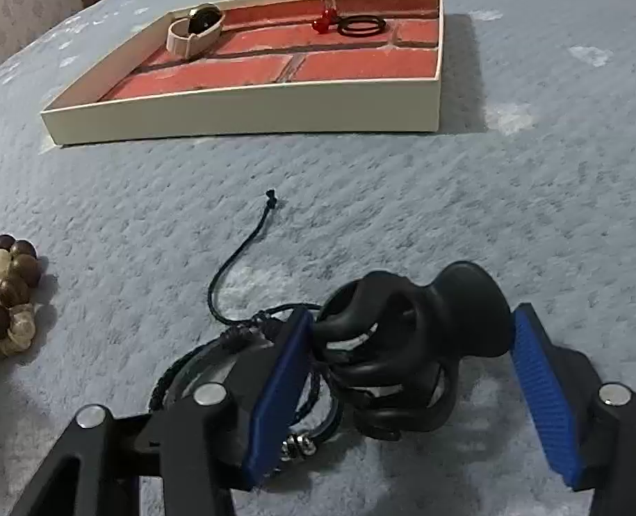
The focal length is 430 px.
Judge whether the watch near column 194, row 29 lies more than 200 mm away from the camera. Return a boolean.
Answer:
true
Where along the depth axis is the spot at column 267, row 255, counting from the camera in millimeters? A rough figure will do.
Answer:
roughly 195 mm
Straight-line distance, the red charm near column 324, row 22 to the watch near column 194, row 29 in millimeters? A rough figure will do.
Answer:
roughly 147 mm
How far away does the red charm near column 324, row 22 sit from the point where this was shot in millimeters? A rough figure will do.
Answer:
roughly 364 mm
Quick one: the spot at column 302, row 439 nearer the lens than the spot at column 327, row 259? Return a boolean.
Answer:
true
